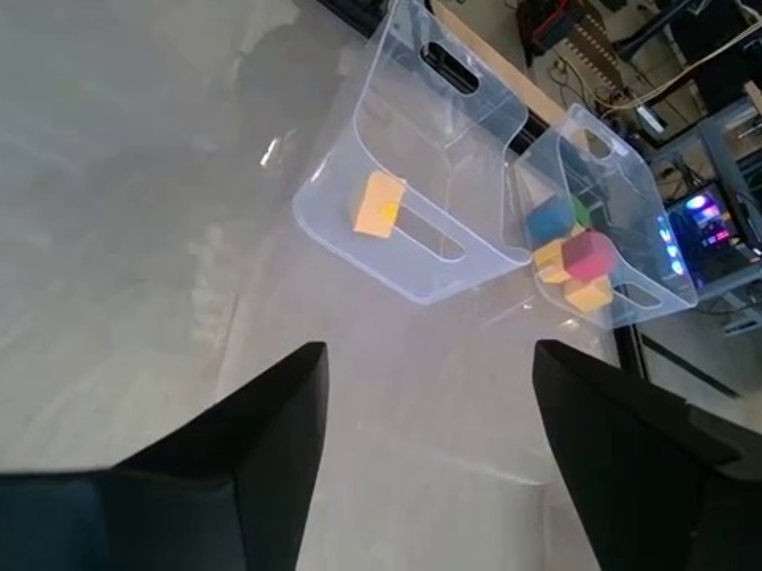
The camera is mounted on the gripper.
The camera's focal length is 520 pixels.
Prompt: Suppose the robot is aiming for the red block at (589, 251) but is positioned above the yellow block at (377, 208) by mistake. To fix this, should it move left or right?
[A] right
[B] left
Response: A

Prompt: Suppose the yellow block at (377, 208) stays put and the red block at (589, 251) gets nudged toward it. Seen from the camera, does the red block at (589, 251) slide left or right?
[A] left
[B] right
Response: A

